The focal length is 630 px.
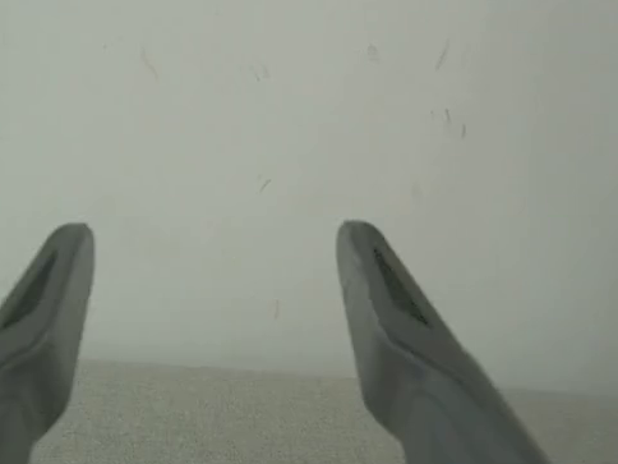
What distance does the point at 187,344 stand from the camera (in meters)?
0.64

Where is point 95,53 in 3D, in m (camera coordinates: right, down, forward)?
(-0.182, -0.150, 0.506)

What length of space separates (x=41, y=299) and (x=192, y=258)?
524 mm

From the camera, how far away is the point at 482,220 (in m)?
0.64

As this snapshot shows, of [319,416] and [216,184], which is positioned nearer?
[319,416]

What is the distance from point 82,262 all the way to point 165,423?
345mm

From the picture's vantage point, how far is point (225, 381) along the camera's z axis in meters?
0.47

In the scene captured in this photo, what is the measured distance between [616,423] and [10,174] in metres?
0.53

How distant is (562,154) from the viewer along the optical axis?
61.8cm

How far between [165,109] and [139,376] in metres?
0.22

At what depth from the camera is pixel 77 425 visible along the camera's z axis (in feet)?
1.30

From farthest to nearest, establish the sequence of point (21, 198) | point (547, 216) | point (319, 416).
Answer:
point (547, 216) > point (21, 198) > point (319, 416)

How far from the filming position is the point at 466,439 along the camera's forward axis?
70 millimetres

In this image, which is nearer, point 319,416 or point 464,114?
point 319,416

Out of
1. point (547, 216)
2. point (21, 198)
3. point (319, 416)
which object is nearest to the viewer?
point (319, 416)

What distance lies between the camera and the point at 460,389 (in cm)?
7.5

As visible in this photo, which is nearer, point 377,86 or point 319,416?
point 319,416

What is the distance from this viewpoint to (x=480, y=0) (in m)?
0.54

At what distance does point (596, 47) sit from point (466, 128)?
0.441 feet

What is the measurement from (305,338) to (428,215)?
0.17m

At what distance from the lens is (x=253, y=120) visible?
0.56 metres

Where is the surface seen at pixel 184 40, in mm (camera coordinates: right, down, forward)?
(-106, -162, 515)

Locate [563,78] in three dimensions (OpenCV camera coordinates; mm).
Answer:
(230, -139, 584)
